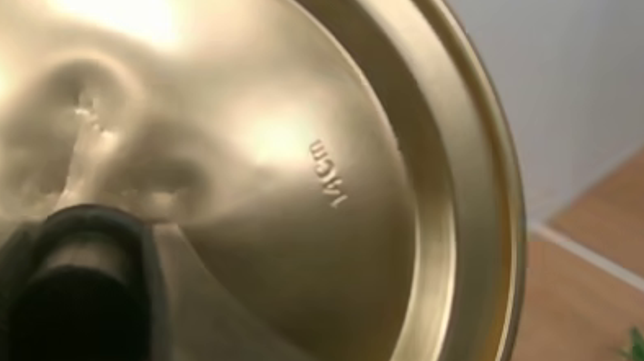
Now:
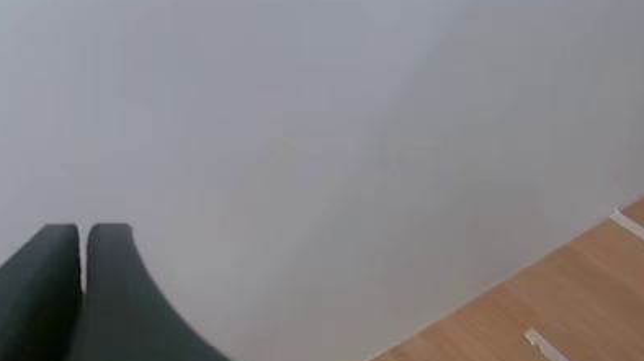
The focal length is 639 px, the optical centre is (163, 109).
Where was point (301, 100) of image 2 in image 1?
hidden
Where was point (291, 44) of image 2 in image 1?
hidden
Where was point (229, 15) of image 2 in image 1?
hidden
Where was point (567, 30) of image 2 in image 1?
[471, 38]
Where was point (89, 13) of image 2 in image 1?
out of view
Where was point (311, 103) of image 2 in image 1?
hidden
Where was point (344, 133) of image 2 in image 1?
hidden
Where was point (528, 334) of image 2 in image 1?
hidden
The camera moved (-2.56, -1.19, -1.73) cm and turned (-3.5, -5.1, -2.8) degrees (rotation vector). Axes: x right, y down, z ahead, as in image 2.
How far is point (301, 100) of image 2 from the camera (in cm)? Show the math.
In image 1: hidden, so can't triangulate
Estimated depth ≈ 48.4 cm
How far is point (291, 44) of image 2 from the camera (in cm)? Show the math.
In image 1: hidden, so can't triangulate
Estimated depth ≈ 46.2 cm
